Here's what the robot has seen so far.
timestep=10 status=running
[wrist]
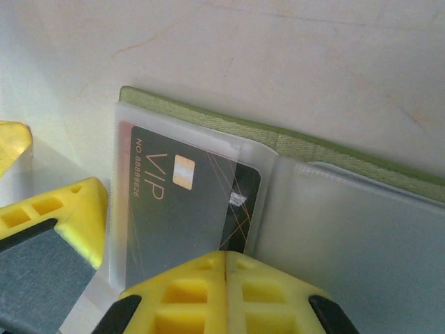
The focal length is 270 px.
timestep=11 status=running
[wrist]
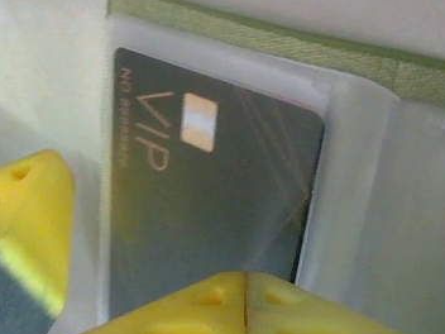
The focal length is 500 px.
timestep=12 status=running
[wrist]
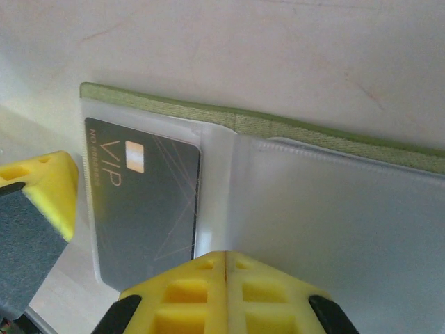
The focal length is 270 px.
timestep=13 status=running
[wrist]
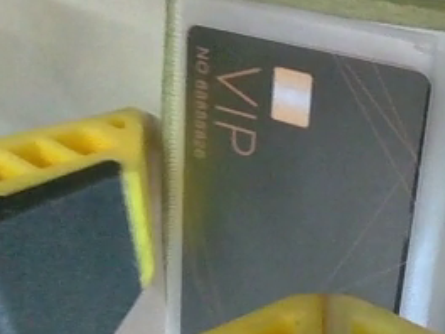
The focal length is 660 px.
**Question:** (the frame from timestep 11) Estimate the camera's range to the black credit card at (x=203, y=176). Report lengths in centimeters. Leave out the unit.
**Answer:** 11.0

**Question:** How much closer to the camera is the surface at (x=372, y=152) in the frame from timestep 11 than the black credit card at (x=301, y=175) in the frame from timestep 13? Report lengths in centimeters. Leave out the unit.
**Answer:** 4.6

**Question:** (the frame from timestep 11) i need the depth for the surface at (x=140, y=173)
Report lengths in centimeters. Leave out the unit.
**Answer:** 12.3

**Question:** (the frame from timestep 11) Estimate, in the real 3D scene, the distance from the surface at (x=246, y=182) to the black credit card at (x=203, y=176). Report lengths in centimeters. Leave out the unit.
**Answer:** 1.2

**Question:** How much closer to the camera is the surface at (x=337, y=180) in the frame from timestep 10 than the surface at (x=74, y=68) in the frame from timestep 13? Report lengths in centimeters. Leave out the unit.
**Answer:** 10.8

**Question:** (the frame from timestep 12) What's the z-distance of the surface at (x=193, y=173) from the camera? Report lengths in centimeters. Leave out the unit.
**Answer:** 9.5

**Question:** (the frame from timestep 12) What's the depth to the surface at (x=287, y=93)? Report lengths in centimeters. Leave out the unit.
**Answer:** 7.9

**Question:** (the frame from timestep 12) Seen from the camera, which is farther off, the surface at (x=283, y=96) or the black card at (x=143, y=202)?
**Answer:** black card at (x=143, y=202)

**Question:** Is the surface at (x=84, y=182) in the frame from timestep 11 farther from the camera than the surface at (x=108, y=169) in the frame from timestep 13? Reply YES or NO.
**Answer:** YES

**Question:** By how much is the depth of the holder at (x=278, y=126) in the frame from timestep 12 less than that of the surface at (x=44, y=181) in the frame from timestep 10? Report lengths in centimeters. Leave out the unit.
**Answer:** 11.3

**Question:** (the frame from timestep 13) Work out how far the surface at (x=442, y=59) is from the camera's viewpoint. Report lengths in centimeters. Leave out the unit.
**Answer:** 11.4

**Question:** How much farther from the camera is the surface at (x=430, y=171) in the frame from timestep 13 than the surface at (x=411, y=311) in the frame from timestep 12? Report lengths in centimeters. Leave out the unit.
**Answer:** 4.1

